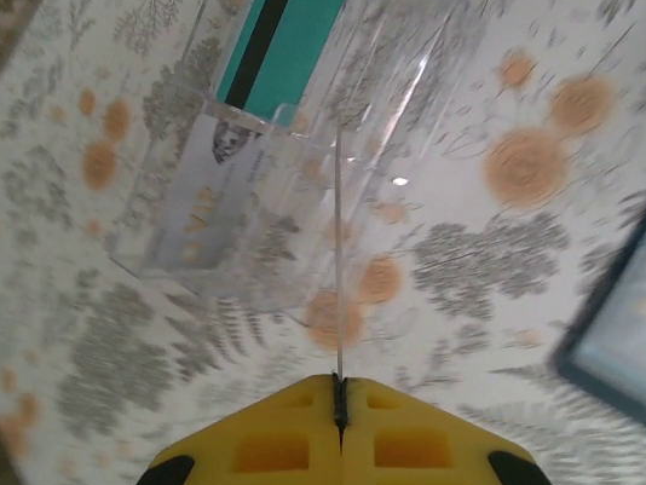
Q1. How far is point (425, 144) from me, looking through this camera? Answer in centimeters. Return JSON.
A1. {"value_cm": 27.4}

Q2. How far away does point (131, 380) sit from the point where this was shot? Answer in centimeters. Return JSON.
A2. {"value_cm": 38.5}

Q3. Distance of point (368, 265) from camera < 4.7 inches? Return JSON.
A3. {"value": false}

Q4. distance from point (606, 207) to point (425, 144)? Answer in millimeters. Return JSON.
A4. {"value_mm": 101}

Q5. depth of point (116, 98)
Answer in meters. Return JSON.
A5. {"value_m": 0.378}

